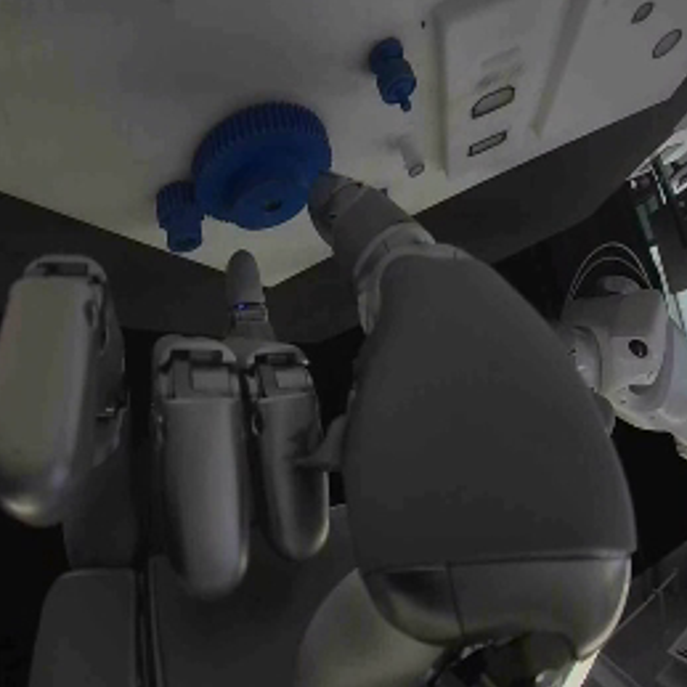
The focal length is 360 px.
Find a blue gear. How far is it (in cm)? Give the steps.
Location: (253, 171)
Edges: (193, 184), (330, 150)
Size in pixels = sqrt((330 - 193)**2 + (184 - 150)**2) = 141 px
Real size ~ 5.6 cm
Distance from the camera = focal length * real size / size in pixels = 360 * 5.6 / 141 = 14.3 cm
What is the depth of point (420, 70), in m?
0.133
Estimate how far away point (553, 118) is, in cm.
18.5
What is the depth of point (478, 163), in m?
0.212
